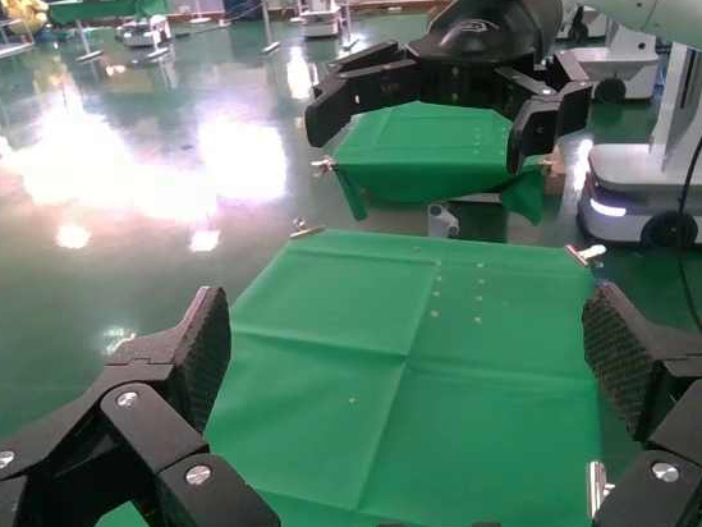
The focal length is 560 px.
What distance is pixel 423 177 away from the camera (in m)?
1.475

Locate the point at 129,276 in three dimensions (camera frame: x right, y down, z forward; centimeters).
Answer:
(-93.1, 5.8, 238.0)

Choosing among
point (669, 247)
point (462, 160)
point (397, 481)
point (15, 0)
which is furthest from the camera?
point (15, 0)

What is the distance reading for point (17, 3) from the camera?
5.898m

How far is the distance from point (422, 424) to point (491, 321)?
9.44 inches

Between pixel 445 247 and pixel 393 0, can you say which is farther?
pixel 393 0

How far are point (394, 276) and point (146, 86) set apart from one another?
4421 millimetres

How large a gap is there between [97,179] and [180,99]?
1.457m

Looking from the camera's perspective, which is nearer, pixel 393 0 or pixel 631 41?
pixel 631 41

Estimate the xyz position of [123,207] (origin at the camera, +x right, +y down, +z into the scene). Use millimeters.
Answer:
(-1173, -286, 2920)

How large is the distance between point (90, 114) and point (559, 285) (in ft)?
13.476

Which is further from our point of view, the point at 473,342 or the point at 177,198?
the point at 177,198

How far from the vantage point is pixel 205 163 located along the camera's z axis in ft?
11.025

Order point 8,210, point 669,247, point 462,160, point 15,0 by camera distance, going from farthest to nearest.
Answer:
point 15,0, point 8,210, point 669,247, point 462,160

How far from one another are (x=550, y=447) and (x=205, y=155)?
314.5 centimetres

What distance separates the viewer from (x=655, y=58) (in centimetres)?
366.9

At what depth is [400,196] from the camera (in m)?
1.519

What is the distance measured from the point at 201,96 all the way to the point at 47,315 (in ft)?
9.100

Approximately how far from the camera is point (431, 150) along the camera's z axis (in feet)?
4.999

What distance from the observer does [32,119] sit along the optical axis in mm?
4075

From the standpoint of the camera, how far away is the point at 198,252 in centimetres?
253.2

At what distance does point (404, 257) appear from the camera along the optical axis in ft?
3.380

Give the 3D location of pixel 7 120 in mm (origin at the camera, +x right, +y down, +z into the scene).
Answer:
(-2468, -1024, 4080)
